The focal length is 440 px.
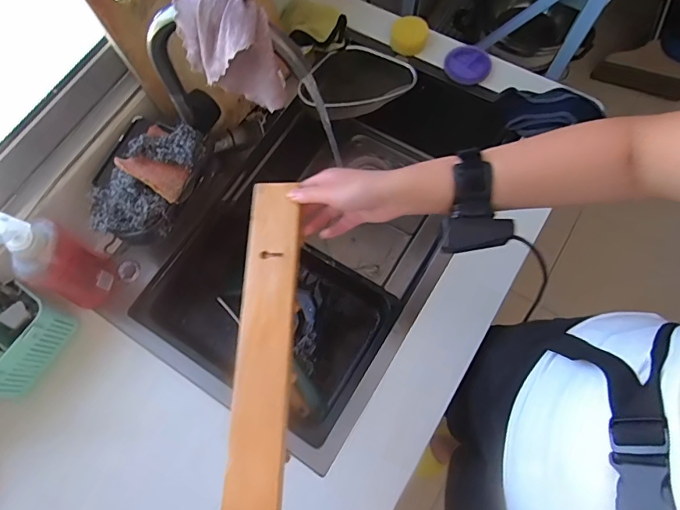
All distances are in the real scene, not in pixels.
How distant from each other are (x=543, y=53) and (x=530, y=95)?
444 mm

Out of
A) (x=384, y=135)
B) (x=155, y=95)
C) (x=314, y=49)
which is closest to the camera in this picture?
(x=155, y=95)

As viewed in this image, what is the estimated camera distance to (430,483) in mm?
1215

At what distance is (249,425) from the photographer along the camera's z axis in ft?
1.422

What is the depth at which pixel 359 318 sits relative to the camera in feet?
2.494

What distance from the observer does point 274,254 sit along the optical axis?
489 millimetres

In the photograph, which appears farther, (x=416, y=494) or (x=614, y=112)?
(x=614, y=112)

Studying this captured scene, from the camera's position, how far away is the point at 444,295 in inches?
22.67

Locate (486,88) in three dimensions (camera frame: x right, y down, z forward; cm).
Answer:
(25.4, -28.9, 78.6)

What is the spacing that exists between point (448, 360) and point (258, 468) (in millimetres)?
277

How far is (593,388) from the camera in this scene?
1.265ft

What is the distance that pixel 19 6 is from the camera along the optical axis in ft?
1.861

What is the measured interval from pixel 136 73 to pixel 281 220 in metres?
0.297

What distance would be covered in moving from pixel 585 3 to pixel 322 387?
892 millimetres

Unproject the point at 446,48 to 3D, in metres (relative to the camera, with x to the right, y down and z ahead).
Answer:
(0.190, -0.371, 0.811)

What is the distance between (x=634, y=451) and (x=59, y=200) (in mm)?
691

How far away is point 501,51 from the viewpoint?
1.086 meters

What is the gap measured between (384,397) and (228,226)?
384mm

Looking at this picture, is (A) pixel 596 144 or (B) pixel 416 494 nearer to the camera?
(A) pixel 596 144

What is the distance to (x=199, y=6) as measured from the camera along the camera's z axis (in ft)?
1.412

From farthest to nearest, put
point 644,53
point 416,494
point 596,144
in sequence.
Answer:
1. point 644,53
2. point 416,494
3. point 596,144

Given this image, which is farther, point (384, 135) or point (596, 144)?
point (384, 135)

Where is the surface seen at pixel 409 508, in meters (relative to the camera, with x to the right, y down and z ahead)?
(0.187, 0.687, 1.214)
